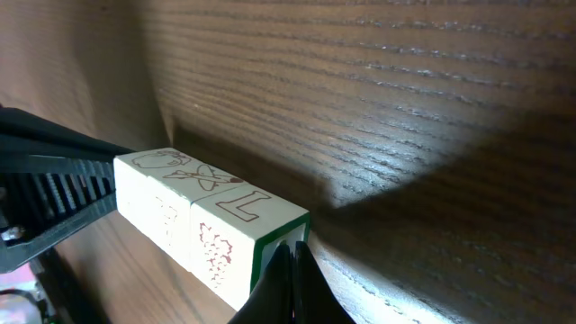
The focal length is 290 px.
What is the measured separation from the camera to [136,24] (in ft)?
0.507

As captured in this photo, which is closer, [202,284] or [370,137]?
[370,137]

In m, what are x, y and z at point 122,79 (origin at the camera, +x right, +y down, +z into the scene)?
(-0.099, -0.049, 0.176)

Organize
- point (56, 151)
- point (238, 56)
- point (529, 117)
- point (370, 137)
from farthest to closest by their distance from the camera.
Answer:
point (56, 151), point (238, 56), point (370, 137), point (529, 117)

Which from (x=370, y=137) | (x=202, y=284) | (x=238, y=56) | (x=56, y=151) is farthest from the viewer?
(x=202, y=284)

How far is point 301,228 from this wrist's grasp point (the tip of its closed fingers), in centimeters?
1.4

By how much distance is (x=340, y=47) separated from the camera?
0.085m

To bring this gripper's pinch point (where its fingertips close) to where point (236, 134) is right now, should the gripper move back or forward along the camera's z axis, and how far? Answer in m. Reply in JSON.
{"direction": "forward", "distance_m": 0.026}

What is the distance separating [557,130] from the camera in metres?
0.059

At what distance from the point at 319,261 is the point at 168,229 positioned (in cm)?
6.0

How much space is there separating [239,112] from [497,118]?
0.084 m

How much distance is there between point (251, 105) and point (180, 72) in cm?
4.9

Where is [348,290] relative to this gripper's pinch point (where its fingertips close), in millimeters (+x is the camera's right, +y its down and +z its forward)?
(22, 9, 4)

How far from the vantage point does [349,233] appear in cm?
9.5

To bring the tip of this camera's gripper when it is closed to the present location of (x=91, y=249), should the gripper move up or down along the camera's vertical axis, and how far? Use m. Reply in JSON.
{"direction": "down", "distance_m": 0.054}

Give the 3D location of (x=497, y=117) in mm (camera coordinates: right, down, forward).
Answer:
(48, -10, 65)

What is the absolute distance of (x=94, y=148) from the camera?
144 millimetres

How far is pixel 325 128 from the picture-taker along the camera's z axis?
93 mm

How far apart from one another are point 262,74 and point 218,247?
6.3cm

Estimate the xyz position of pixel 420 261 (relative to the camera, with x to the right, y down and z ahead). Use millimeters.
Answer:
(38, 28, 82)

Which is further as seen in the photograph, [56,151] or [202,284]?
[202,284]

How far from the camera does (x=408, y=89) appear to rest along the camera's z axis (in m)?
0.076

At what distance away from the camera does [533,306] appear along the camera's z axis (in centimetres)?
6.7

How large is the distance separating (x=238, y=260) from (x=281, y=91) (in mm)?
58

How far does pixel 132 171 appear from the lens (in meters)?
0.125

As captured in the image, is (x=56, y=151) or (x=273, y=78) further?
(x=56, y=151)

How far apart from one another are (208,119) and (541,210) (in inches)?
4.58
